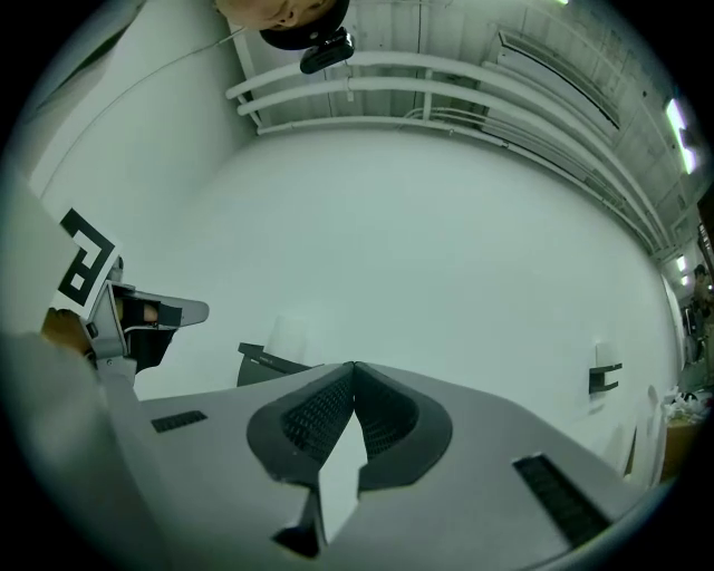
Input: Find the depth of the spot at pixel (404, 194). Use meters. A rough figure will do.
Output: 0.60 m
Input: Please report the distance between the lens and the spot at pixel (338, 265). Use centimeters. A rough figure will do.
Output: 48 cm
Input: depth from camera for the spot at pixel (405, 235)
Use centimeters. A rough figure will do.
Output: 51 cm
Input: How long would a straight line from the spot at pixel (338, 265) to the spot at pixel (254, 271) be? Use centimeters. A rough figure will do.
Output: 28 cm
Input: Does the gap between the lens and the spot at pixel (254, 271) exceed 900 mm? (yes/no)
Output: no
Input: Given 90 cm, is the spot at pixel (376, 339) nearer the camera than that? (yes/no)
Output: yes
